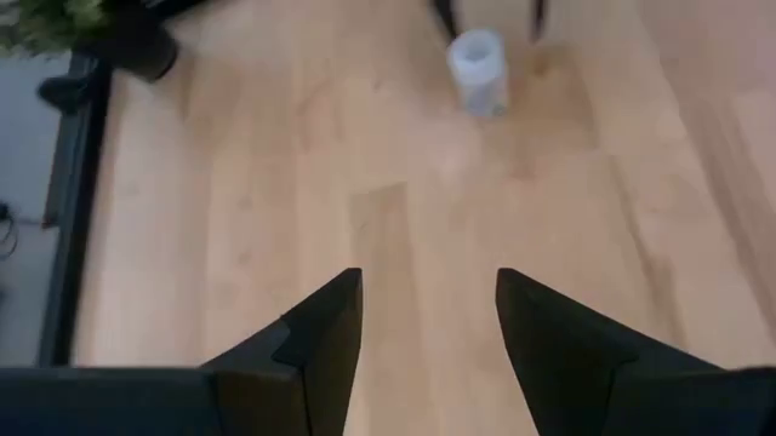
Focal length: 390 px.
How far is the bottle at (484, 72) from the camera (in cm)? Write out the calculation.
True size ≈ 3.3 cm
Edge pixels: (454, 77), (506, 69)
Size in pixels = √((506 − 454)² + (77 − 69)²) = 53 px
Distance from the camera = focal length × true size ÷ size in pixels = 390 × 3.3 ÷ 53 = 24.3 cm
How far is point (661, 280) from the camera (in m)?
0.227
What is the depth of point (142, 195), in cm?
39.8
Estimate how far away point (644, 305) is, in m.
0.226
